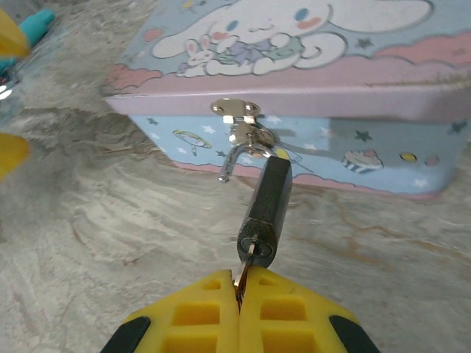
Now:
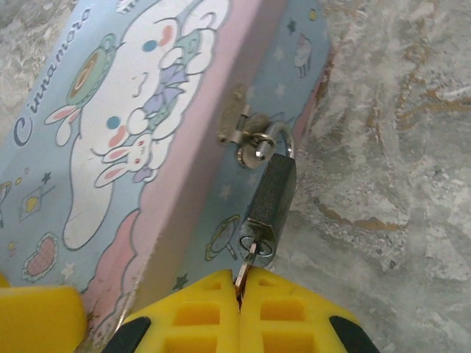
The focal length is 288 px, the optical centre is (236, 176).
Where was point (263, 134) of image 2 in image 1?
moved
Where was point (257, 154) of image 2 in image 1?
moved
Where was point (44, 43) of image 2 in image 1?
[128, 11]
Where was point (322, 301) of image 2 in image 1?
on the gripper
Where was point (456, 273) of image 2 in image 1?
out of view
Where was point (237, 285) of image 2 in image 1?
on the gripper
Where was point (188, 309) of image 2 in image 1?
on the gripper
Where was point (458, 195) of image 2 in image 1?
out of view
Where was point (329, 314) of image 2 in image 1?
on the gripper
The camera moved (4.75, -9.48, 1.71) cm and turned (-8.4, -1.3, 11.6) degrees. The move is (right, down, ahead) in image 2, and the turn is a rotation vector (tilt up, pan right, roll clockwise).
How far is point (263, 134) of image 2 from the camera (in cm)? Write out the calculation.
In image 1: it moved, so can't triangulate
Estimated depth ≈ 11.1 cm
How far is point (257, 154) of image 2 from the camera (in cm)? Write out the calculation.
In image 1: it moved, so can't triangulate
Estimated depth ≈ 11.0 cm
